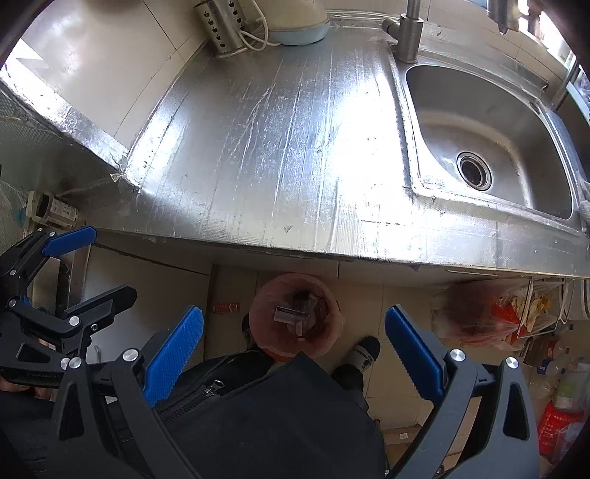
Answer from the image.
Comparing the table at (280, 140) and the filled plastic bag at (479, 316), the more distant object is the filled plastic bag.
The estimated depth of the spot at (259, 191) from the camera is 274 mm.
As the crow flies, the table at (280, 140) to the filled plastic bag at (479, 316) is 562 mm.
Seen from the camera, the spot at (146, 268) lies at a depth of 616 mm.
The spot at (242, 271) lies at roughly 1098 mm from the camera.
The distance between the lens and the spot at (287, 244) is 252 mm.
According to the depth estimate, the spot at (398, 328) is 91 mm from the camera.
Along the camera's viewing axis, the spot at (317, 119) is 286 mm out.
